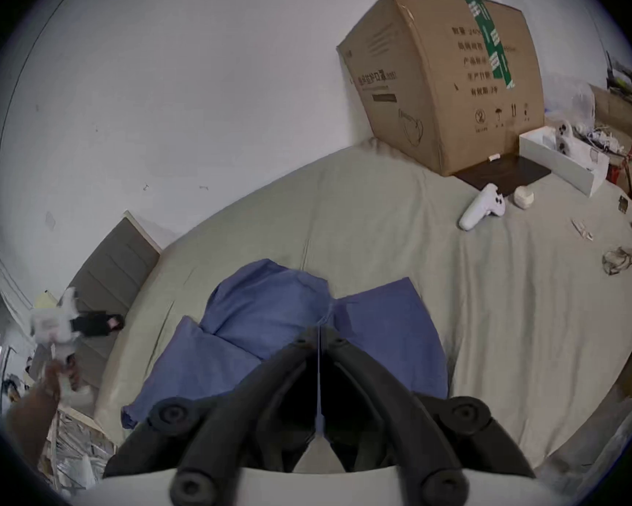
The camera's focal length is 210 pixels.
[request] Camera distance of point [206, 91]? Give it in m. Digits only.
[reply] 0.694
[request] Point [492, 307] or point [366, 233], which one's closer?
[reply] point [492, 307]
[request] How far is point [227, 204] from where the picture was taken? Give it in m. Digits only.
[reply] 1.089
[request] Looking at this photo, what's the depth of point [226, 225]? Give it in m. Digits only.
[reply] 0.852
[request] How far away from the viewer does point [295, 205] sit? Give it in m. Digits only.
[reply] 0.681
